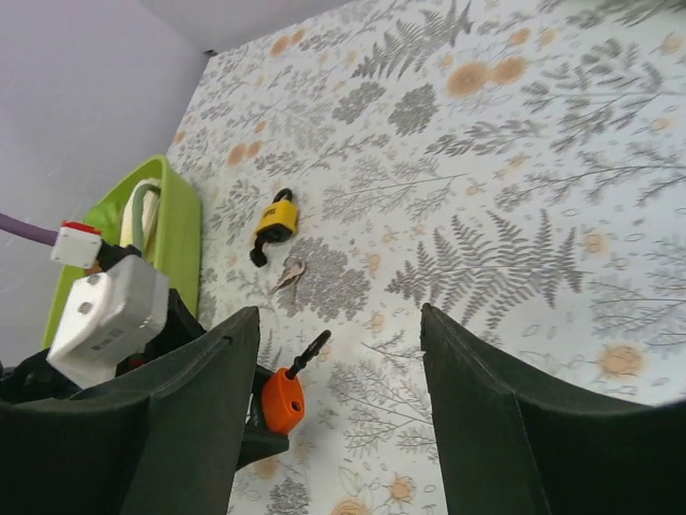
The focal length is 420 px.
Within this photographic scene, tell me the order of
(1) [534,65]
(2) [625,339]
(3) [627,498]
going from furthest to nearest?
(1) [534,65] > (2) [625,339] > (3) [627,498]

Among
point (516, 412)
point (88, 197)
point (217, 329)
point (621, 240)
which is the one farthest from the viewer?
point (88, 197)

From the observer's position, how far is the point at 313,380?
392mm

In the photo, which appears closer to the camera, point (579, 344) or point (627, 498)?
point (627, 498)

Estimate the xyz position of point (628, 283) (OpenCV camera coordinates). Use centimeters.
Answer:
(18.4, 1.4, 26.8)

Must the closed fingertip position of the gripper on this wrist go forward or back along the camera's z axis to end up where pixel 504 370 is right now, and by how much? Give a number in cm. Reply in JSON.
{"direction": "back", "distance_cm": 6.0}

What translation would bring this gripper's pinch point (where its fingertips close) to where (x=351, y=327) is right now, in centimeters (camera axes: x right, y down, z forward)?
(0.8, 4.1, 23.9)

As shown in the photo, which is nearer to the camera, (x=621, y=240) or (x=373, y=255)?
(x=621, y=240)

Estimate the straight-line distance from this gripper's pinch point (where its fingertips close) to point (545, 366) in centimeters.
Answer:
19.6

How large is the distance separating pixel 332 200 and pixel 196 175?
0.33 m

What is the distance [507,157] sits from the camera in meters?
0.35

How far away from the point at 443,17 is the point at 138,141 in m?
0.61

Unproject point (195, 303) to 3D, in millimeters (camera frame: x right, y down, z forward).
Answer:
(-190, 52, 540)

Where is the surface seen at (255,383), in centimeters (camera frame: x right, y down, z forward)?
(-6.6, 9.2, 31.8)

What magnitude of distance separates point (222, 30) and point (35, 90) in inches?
13.11

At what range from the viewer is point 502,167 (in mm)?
354

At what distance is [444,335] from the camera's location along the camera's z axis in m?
0.12

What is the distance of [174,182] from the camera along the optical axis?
0.57m

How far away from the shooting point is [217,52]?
856 mm

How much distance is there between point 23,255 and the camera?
687 mm

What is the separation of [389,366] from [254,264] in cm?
20.3

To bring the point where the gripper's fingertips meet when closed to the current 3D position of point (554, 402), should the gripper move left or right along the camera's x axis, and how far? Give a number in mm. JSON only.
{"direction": "right", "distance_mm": 36}

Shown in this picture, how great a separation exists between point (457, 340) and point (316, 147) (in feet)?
1.46

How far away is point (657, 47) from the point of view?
31.1 centimetres

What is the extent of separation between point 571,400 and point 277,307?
40.4 centimetres

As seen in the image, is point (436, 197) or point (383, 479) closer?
point (383, 479)

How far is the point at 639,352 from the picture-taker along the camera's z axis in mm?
252
